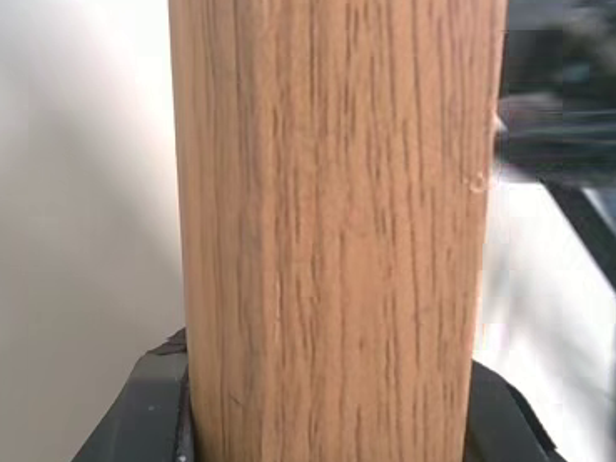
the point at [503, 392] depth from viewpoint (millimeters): 77
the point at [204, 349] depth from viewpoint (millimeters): 65
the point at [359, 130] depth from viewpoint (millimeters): 61
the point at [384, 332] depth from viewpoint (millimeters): 63
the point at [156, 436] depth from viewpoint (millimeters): 63
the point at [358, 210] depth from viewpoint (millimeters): 62
